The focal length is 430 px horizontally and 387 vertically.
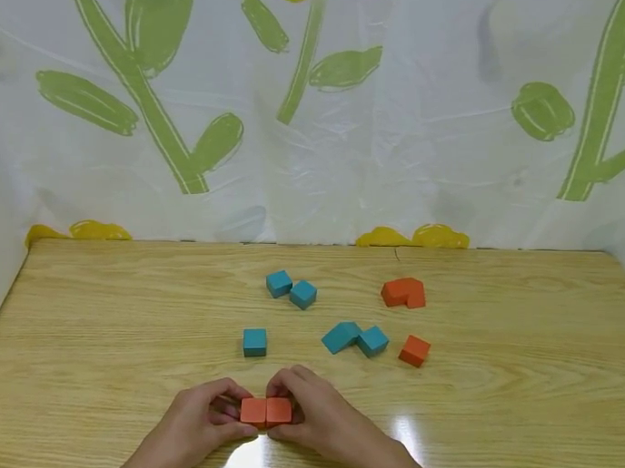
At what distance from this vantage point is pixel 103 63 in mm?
476

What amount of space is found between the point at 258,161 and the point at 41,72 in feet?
0.940

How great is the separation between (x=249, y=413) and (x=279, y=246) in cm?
31.2

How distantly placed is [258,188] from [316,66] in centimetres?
22.5

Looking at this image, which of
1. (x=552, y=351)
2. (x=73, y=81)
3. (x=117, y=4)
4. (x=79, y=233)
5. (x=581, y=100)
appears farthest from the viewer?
(x=79, y=233)

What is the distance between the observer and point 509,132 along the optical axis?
0.586m

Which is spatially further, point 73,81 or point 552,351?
point 552,351

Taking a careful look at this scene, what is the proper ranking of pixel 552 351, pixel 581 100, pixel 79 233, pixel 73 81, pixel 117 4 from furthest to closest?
pixel 79 233 → pixel 552 351 → pixel 581 100 → pixel 73 81 → pixel 117 4

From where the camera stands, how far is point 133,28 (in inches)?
17.25

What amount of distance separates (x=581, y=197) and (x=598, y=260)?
0.161 m

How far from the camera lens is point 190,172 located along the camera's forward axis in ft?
1.939

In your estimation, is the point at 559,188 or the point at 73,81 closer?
the point at 73,81

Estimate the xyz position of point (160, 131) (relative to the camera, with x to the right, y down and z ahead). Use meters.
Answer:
(-0.197, -0.148, 0.540)

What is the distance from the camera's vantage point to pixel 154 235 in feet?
2.365

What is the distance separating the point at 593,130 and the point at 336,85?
14.19 inches

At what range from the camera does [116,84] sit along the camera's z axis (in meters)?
0.495

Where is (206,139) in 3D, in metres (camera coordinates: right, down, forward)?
(-0.143, -0.142, 0.566)

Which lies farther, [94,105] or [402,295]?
[402,295]

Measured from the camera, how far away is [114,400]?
0.527 meters

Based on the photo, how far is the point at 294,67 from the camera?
48.0 cm

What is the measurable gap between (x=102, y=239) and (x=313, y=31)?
511mm

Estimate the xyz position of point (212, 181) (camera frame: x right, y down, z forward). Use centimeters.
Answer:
(-14.8, -8.6, 61.6)

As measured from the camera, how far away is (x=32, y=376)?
538 mm
